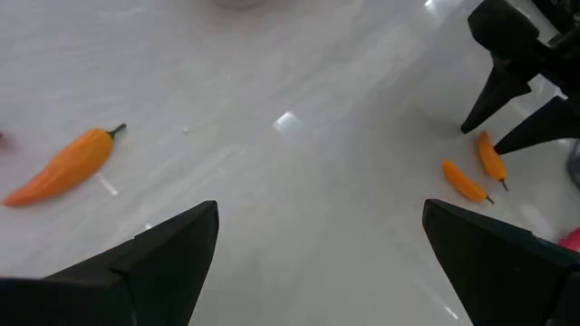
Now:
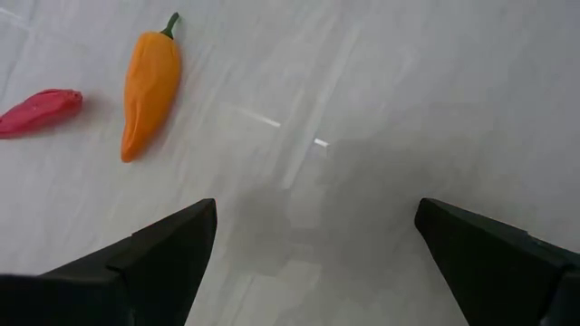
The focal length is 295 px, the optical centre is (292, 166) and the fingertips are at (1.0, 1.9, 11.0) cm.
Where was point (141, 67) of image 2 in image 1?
[81, 147]
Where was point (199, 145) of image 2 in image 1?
[88, 219]
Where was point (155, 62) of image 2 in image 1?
[92, 148]
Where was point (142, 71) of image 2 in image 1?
[79, 150]
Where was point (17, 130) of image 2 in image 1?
out of view
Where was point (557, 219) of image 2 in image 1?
out of view
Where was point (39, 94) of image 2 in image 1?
out of view
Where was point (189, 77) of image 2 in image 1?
[108, 169]
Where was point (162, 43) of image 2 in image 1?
[105, 139]
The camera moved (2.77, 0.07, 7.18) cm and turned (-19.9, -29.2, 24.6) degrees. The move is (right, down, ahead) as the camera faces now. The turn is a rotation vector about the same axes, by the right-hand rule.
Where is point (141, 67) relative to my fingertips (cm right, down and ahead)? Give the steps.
Match in image 1: (81, 147)
Lens distortion: small
Without the rotation = (81, 147) rotated by (19.9, 29.2, -24.6) degrees = (242, 102)
Disparity in x = 242 - 141 = 101 px
Pixels from centre = 242 - 292 = -50 px
Depth = (focal length · move right - pixels from centre · move ahead) / disparity = (295 · 2.77 - (-50) · 7.18) / 101 = (817.15 - (-359)) / 101 = 1176.15 / 101 = 11.6 cm
Right of the camera = (x - centre x) · depth / focal length = (141 - 292) · 11.6 / 295 = -5.9 cm
Down from the camera = (y - centre y) · depth / focal length = (67 - 166) · 11.6 / 295 = -3.9 cm
Offset = (right, down, depth) - fingertips = (-5.9, -3.9, 11.6) - (1.0, 1.9, 11.0) = (-6.9, -5.8, 0.6) cm
Is that point where the fingertips would close? no
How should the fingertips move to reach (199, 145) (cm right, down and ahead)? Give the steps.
Match in image 1: (88, 219)
Lens distortion: small
Without the rotation = (88, 219) rotated by (19.9, 29.2, -24.6) degrees = (276, 153)
Disparity in x = 276 - 199 = 77 px
Pixels from centre = 276 - 292 = -16 px
Depth = (focal length · move right - pixels from centre · move ahead) / disparity = (295 · 2.77 - (-16) · 7.18) / 77 = (817.15 - (-114.88)) / 77 = 932.03 / 77 = 12.1 cm
Right of the camera = (x - centre x) · depth / focal length = (199 - 292) · 12.1 / 295 = -3.8 cm
Down from the camera = (y - centre y) · depth / focal length = (145 - 166) · 12.1 / 295 = -0.9 cm
Offset = (right, down, depth) - fingertips = (-3.8, -0.9, 12.1) - (1.0, 1.9, 11.0) = (-4.8, -2.8, 1.1) cm
Is that point where the fingertips would close? no
